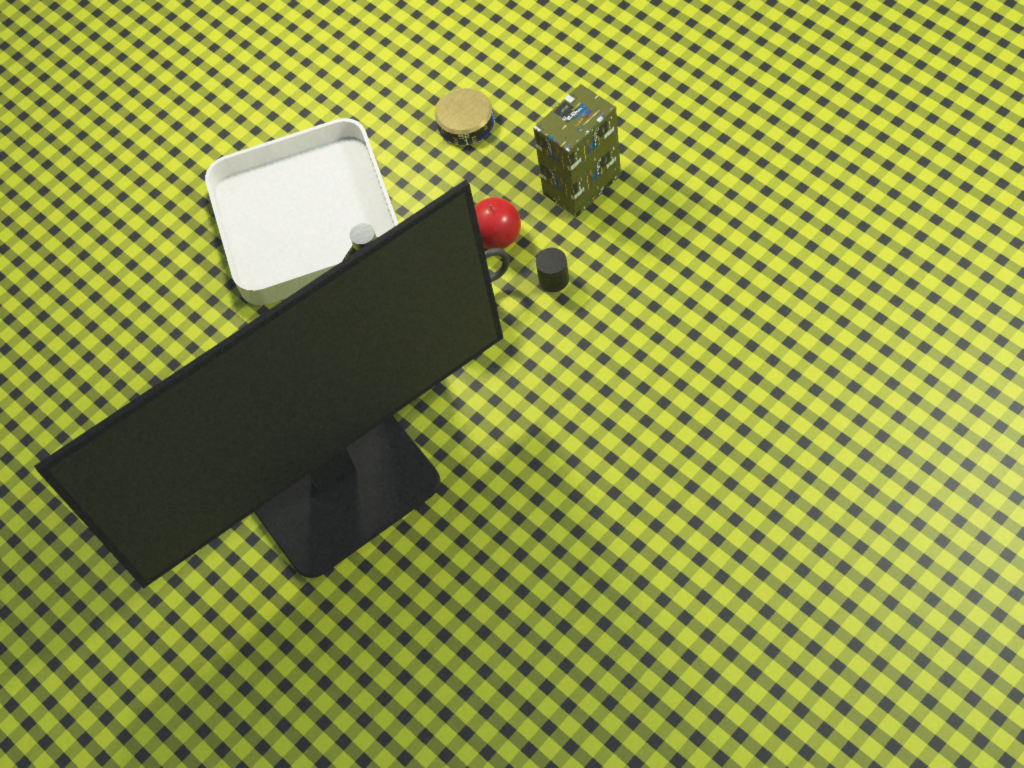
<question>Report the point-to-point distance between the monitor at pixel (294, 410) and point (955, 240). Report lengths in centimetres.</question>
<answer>approximately 93 cm</answer>
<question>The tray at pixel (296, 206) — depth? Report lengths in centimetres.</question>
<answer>approximately 216 cm</answer>
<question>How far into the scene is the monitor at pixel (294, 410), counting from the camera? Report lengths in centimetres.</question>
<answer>approximately 173 cm</answer>
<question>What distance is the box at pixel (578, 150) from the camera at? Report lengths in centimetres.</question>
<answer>approximately 199 cm</answer>
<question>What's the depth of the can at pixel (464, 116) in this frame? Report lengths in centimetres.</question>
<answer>approximately 217 cm</answer>
